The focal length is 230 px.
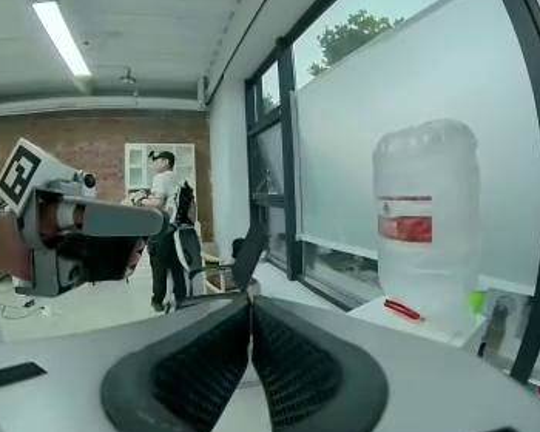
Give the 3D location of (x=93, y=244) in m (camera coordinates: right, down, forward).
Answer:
(-0.195, 0.037, 0.219)

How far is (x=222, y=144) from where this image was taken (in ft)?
9.365

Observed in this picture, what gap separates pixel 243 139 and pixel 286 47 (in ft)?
4.015

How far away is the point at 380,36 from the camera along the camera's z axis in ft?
3.275

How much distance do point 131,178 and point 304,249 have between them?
2.494m

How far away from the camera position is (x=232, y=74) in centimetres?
251.7

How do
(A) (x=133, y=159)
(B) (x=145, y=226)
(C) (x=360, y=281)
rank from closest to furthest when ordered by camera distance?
(B) (x=145, y=226)
(C) (x=360, y=281)
(A) (x=133, y=159)

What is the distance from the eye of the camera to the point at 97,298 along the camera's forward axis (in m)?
2.231

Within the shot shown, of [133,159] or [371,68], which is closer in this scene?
[371,68]

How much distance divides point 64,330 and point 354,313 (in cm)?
236.0

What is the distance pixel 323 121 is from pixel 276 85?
938mm

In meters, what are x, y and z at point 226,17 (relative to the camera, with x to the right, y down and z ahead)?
(-0.400, -1.912, 1.744)

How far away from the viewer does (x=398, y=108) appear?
1.030 metres

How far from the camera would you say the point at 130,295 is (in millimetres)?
2399

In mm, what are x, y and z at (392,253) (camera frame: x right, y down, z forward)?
(293, 95, 532)

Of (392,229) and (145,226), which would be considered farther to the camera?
(392,229)

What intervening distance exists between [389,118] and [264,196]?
61.83 inches

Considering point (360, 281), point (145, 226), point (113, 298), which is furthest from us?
point (113, 298)

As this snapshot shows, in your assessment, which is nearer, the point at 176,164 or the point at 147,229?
the point at 147,229

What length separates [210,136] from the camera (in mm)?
3419

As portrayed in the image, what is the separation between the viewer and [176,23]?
5.645 feet

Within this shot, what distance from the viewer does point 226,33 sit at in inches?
77.60

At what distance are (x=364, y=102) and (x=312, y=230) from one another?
104.5cm
